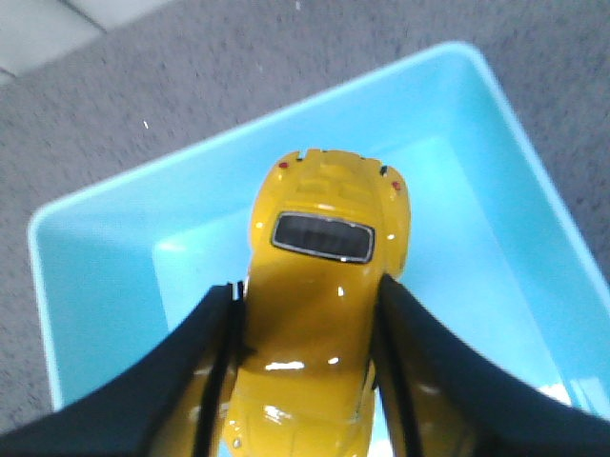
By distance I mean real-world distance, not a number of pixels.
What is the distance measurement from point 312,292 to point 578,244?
12.9cm

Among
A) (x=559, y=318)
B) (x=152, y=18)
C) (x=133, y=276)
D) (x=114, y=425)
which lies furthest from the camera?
(x=152, y=18)

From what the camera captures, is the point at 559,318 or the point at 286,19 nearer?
the point at 559,318

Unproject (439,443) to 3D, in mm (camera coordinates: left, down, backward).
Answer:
(-21, 37, -74)

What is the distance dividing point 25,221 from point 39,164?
48 mm

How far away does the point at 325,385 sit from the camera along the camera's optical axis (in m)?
0.113

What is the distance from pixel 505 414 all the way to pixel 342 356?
5.3cm

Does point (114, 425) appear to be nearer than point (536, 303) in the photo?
Yes

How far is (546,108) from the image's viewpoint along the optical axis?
0.303 metres

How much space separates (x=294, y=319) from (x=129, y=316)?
0.205 m

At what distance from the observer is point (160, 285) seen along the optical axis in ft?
1.084

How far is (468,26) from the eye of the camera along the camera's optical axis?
32.9cm

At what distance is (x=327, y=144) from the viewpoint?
261 mm

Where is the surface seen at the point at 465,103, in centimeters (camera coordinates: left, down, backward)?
(-8.1, -5.3, -23.9)

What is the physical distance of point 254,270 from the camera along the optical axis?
11.7 centimetres

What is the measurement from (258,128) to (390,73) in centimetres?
6.8

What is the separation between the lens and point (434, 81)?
9.12 inches

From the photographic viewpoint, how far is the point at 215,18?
0.383 m

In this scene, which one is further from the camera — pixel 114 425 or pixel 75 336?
pixel 75 336

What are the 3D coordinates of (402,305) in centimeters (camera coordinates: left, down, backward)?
(-2.1, 2.1, -10.3)

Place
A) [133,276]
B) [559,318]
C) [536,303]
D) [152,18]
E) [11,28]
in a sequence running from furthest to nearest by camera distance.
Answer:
1. [152,18]
2. [11,28]
3. [133,276]
4. [536,303]
5. [559,318]

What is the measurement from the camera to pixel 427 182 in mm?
301

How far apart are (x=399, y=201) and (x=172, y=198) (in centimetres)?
17.5
